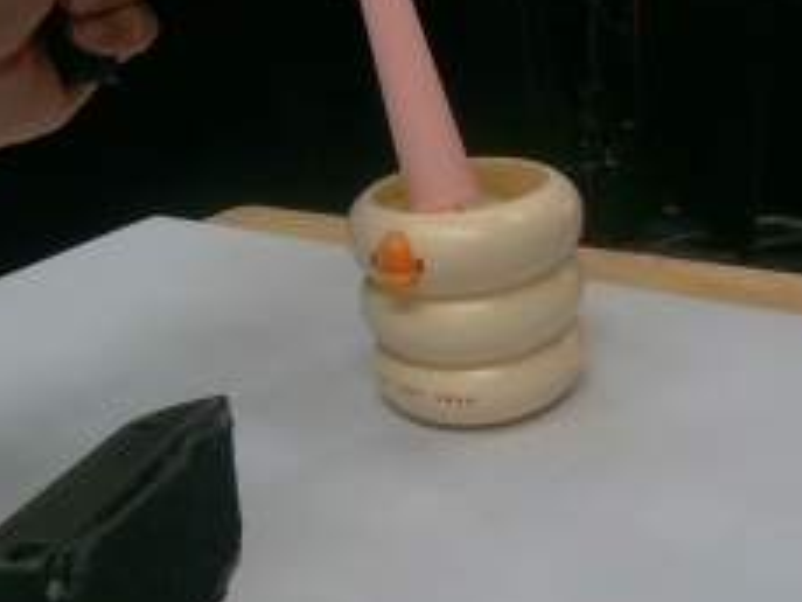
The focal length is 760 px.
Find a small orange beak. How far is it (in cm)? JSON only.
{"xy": [401, 267], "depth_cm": 29.7}
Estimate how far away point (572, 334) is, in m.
0.34
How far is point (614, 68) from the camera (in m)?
1.97
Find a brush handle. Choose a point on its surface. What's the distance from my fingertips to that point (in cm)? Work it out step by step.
Where the fingertips would meet: at (538, 442), depth ≈ 11.2 cm
Brush handle: at (422, 117), depth ≈ 30.4 cm
Ahead = object depth − fingertip depth = 30.4 − 11.2 = 19.2 cm
Right of the fingertips ≈ -3.1 cm
Down from the fingertips ≈ -11.9 cm
Total distance = √(ahead² + right² + down²) = √(19.2² + (-3.1)² + (-11.9)²) = 22.8 cm
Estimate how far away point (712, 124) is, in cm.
171.9
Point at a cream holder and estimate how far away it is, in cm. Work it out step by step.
Pixel: (471, 288)
Edges: (366, 312), (580, 274)
Apparent size = √((580 − 366)² + (312 − 274)²) = 217 px
Physical size ≈ 9.3 cm
Depth = focal length × physical size ÷ apparent size = 760 × 9.3 ÷ 217 = 32.6 cm
